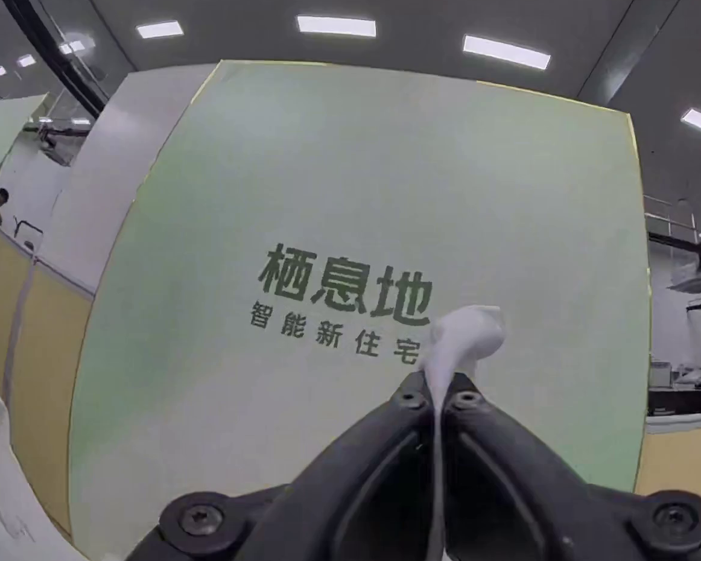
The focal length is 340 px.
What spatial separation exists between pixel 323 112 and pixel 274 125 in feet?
0.37

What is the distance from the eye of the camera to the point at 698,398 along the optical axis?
1.58 meters

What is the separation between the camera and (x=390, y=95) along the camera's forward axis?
691 mm

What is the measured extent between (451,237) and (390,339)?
20.6 centimetres

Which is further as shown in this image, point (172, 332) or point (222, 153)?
point (222, 153)

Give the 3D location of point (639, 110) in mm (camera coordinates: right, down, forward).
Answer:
(3382, -2010, 2704)

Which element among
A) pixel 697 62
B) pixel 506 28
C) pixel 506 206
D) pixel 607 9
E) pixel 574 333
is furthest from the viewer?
pixel 506 28

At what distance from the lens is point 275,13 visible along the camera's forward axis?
12.823ft

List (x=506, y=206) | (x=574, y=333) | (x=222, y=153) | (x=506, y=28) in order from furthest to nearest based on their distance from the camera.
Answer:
1. (x=506, y=28)
2. (x=222, y=153)
3. (x=506, y=206)
4. (x=574, y=333)

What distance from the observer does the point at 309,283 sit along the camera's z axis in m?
0.60

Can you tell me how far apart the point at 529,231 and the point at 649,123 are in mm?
4461

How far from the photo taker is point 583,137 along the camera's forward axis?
58.1 centimetres

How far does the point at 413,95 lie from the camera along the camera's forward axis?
0.68m

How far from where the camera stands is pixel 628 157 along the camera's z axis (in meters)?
0.55

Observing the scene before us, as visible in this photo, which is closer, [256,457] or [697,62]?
[256,457]

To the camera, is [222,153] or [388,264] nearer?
[388,264]

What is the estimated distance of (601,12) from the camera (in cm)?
228.3

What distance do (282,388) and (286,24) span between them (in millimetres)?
5275

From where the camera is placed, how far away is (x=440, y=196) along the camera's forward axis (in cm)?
60.4

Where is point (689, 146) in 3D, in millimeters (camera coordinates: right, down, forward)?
(4589, -1745, 2804)

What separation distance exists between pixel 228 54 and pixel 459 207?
6174mm

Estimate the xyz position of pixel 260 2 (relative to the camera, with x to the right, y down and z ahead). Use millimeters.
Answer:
(-1545, -3770, 3730)

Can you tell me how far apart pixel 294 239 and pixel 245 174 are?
0.643 feet
